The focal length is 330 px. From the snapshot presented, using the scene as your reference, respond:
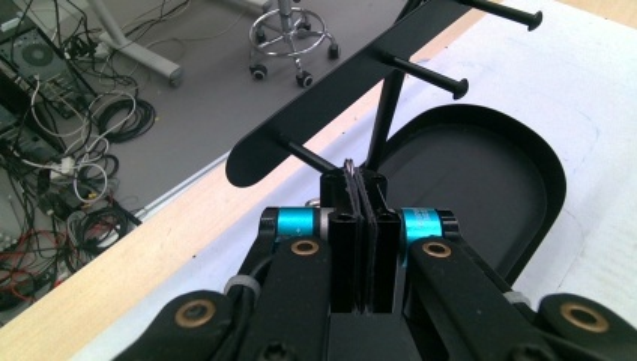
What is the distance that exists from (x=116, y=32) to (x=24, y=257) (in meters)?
0.995

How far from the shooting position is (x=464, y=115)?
345 mm

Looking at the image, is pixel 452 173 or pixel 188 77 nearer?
pixel 452 173

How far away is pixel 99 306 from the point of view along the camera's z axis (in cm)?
29.7

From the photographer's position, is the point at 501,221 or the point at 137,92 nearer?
the point at 501,221

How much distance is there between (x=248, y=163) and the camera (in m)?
0.127

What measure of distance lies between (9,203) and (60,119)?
37.6 cm

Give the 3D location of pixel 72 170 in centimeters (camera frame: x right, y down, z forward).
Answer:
(-91.6, -3.7, 120.5)

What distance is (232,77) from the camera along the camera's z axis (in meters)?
1.445

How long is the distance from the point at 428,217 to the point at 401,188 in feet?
0.796

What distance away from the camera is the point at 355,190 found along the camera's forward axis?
0.321 ft

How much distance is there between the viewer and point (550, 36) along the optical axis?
0.439 metres

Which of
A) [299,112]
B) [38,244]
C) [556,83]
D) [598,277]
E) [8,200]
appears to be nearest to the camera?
[299,112]

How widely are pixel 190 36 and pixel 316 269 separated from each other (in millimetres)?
1835

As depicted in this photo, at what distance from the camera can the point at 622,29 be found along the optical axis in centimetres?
43.9

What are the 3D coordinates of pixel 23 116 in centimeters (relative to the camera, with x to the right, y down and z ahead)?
(-106.8, -23.1, 117.1)

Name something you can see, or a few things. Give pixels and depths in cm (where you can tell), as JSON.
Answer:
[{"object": "small metal ring", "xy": [349, 166]}, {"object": "black rack", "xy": [353, 91], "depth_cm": 15.0}]

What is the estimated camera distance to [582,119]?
36.1cm
